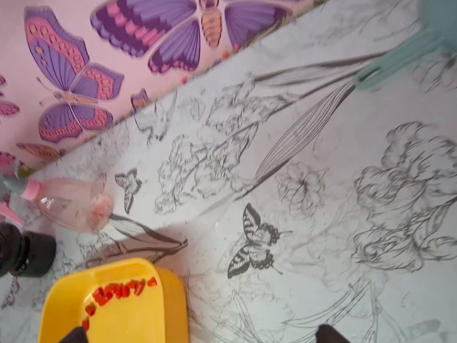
How far must the arm move sideways so the gripper is aligned with the shallow yellow plastic storage box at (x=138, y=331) in inches? Round it.
Left by 4 inches.
Tool tip moves 10 inches along its heading. Still short of the shallow yellow plastic storage box afterwards? True or false?
False.
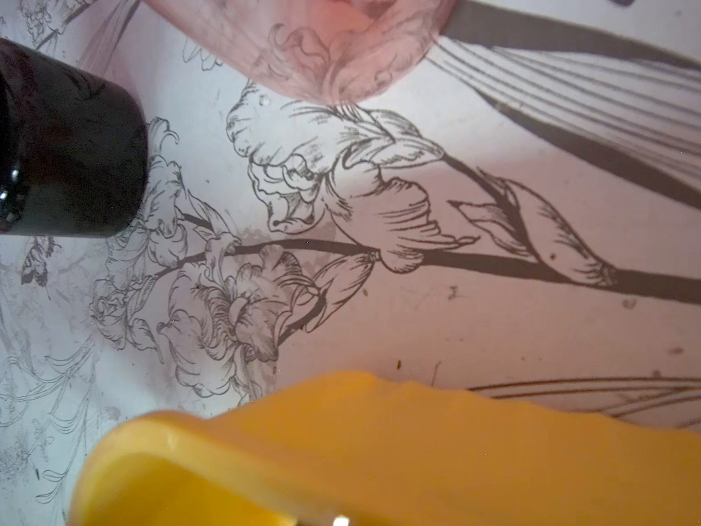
How far must the arm move sideways so the gripper is aligned with the glossy black vase in inches? Round it.
Left by 6 inches.
Tool tip moves 7 inches along its heading. Still short of the glossy black vase afterwards? True or false?
False.
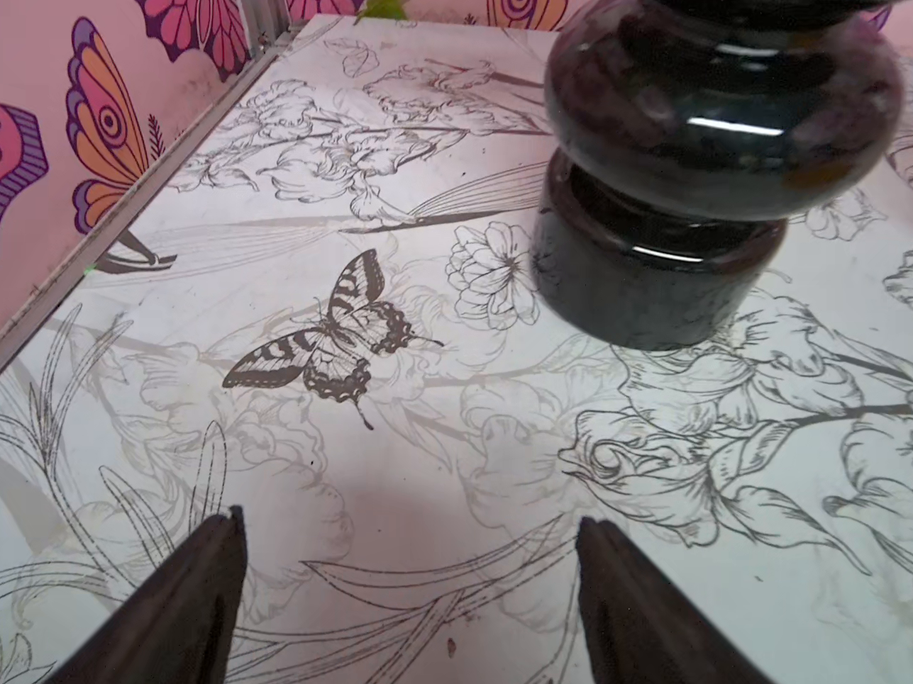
How far must the arm move sideways so the gripper is aligned with the glossy black vase in inches? Round it.
Right by 3 inches.
Tool tip moves 2 inches along its heading. Still short of the glossy black vase afterwards? True or false?
True.
